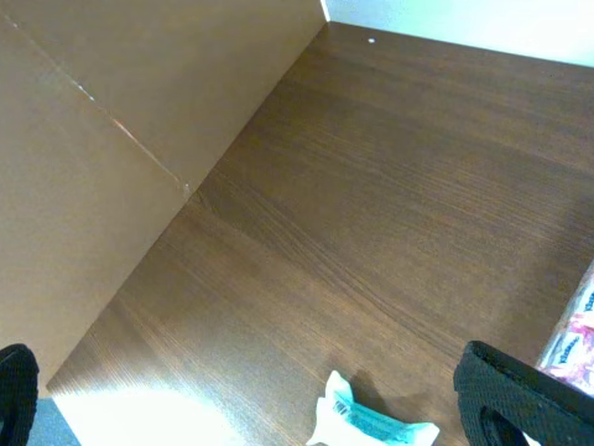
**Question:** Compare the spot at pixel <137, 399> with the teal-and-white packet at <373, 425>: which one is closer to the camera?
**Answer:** teal-and-white packet at <373, 425>

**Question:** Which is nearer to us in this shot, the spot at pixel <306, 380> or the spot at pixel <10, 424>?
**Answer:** spot at pixel <10, 424>

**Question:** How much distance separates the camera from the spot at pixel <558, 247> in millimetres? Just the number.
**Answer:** 468

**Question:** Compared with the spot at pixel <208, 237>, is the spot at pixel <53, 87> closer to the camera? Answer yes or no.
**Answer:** Yes.

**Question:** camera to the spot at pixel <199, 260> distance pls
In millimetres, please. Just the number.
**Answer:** 616

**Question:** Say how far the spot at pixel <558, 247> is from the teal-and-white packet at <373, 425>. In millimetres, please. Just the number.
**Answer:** 283

